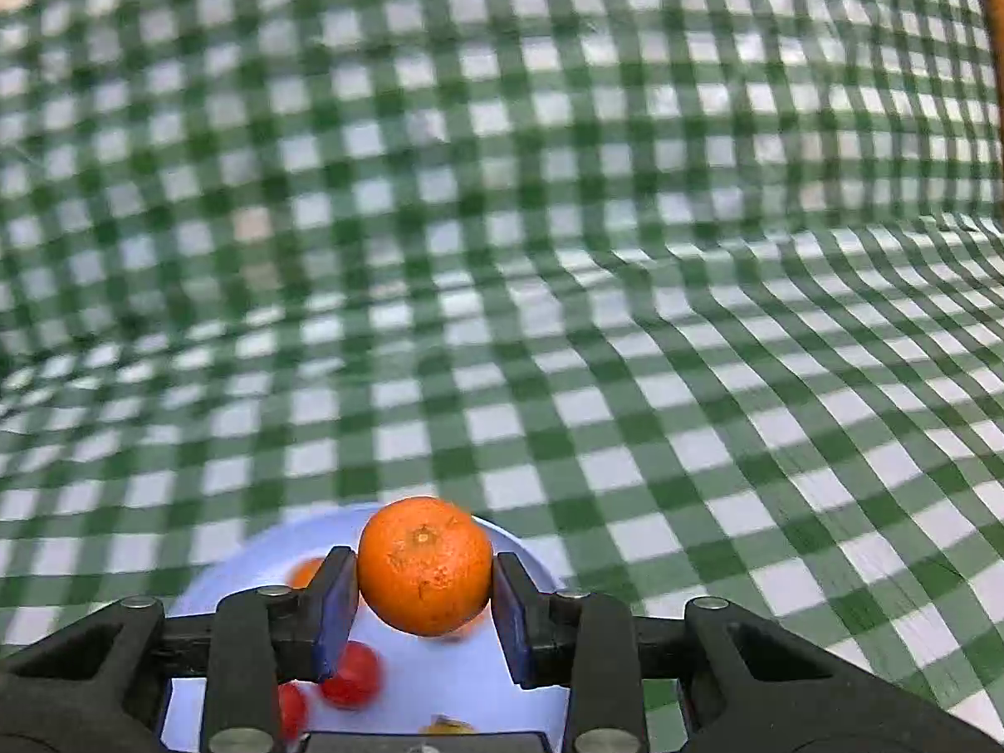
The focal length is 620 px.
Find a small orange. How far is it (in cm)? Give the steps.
Pixel: (423, 557)
Opposite edges: (421, 635), (427, 497)
Size in pixels = √((427 - 421)² + (635 - 497)²) = 138 px
True size ≈ 3.1 cm
Distance = focal length × true size / size in pixels = 620 × 3.1 / 138 = 13.9 cm
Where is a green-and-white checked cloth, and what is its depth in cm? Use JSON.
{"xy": [590, 212], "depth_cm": 60.0}
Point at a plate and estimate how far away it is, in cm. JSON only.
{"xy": [433, 677], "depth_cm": 26.7}
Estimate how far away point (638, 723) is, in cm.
6.1
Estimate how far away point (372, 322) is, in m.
0.541
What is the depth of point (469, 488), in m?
0.372
